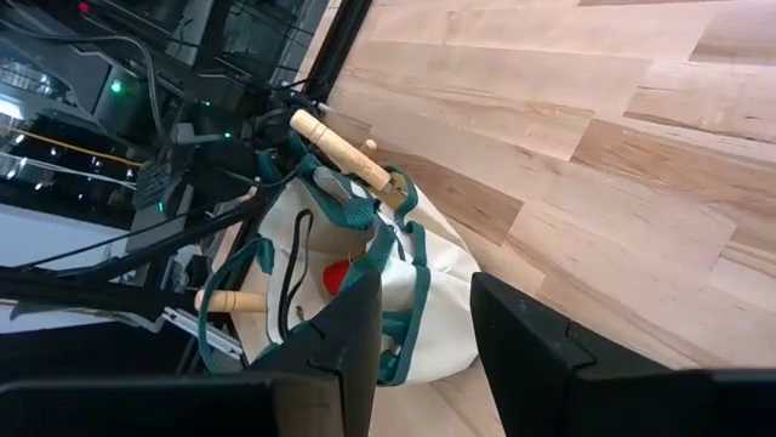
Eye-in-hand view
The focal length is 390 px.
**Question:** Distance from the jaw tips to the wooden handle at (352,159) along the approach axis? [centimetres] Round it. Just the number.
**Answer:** 22

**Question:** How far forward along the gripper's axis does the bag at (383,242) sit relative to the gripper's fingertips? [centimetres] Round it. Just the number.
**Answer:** 13

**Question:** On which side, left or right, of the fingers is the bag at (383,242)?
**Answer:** left

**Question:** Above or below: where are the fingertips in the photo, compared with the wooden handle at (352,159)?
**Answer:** below

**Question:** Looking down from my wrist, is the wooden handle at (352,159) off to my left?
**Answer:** yes

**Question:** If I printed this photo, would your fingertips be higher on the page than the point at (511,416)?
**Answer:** yes

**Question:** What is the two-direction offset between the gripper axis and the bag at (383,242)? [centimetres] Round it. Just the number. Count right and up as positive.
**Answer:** (-2, -5)

